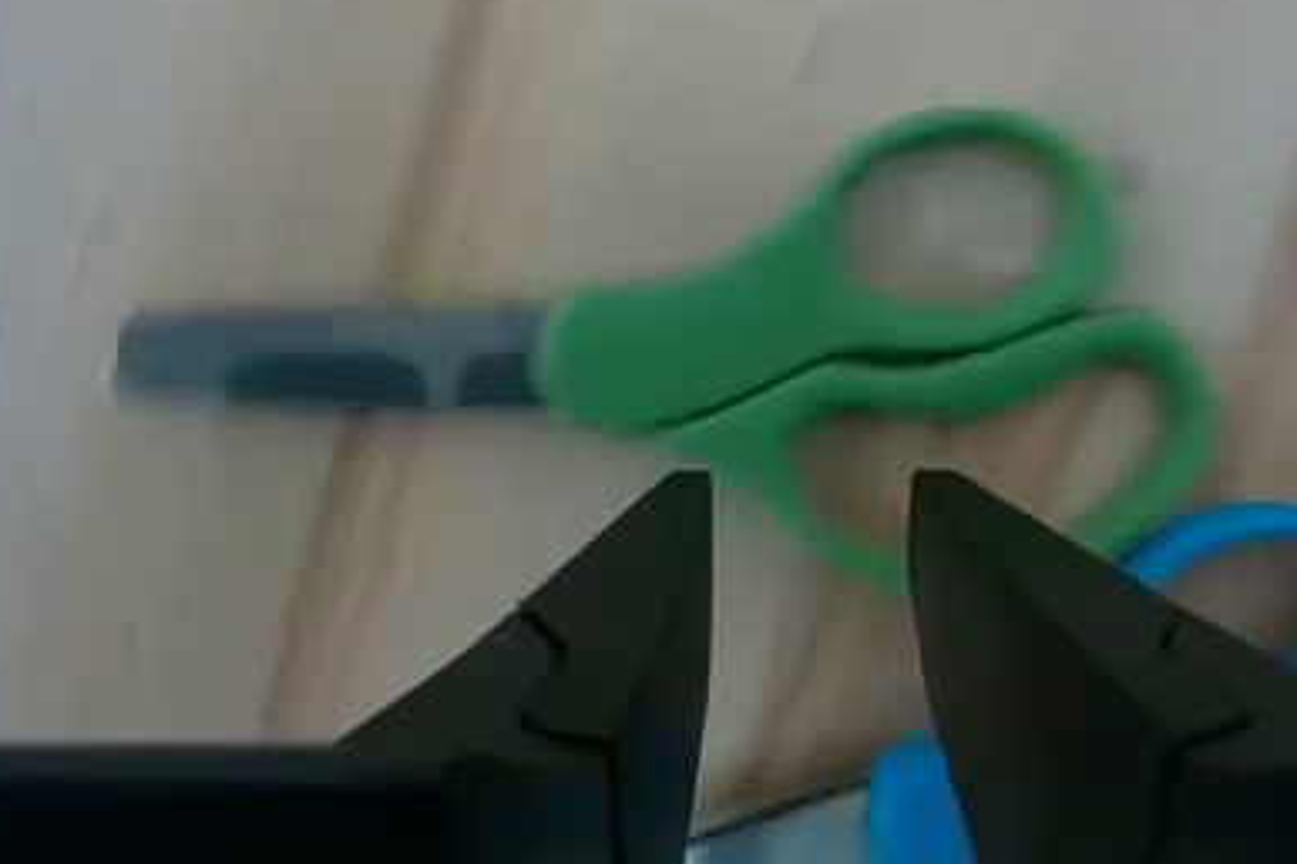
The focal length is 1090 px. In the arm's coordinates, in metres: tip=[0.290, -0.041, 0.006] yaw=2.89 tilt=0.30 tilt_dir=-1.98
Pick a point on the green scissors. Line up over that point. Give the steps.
Green scissors: at (697, 361)
Spot straight below the gripper: (798, 478)
Offset right in the picture ≈ -0.012 m
Offset up in the picture ≈ 0.014 m
Picture right, in the arm's axes = (cos(yaw), sin(yaw)) = (cos(2.89), sin(2.89)) = (-0.969, 0.249)
Picture up, in the arm's axes = (-sin(yaw), cos(yaw)) = (-0.249, -0.969)
Move = offset right · picture right + offset up · picture up = -0.012 · (-0.969, 0.249) + 0.014 · (-0.249, -0.969) = (0.008, -0.017) m
Goal = tip + move = (0.290, -0.041) + (0.008, -0.017) = (0.298, -0.058) m
Distance to move = √(0.008² + (-0.017)²) = 0.019 m
Lined up before moving (within 0.02 m)? 0.019 < 0.02, so yes
